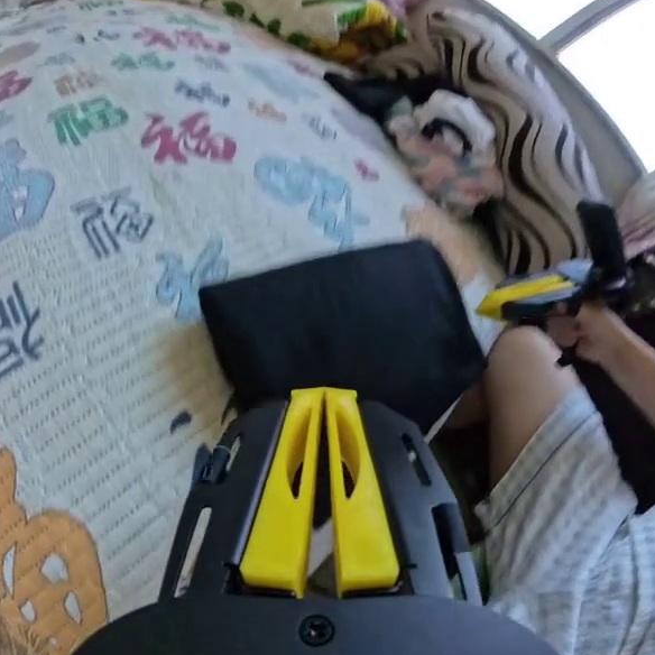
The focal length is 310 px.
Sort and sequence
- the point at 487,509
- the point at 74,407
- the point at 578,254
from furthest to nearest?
the point at 578,254
the point at 487,509
the point at 74,407

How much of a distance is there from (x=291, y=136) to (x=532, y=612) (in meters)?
0.68

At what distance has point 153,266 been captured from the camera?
242 mm

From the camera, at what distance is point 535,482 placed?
0.32 meters

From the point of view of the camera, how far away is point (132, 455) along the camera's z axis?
0.570 ft

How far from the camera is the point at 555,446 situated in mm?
335

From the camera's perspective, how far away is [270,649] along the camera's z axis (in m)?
0.03

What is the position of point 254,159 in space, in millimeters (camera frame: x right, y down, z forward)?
(-91, -215, 369)

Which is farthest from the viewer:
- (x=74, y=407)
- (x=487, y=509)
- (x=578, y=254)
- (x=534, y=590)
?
(x=578, y=254)

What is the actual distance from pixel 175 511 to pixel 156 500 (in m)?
0.01

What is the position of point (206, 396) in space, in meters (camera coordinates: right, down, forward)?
(-0.091, 0.049, 0.221)

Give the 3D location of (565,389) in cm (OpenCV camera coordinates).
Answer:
(37.0, 8.1, 39.8)

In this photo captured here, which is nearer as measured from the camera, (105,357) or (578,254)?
(105,357)

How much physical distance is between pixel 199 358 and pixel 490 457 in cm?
48.2

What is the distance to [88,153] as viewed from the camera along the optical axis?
254 millimetres

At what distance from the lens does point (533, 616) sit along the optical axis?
0.18 meters

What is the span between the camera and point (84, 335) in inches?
7.44

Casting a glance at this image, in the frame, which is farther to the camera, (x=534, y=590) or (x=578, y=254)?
(x=578, y=254)

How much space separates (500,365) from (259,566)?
1.775ft

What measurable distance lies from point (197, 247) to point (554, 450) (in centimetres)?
48.5

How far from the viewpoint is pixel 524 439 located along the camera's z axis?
394 millimetres

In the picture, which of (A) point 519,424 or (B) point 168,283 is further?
(A) point 519,424

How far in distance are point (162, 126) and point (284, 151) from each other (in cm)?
16.8
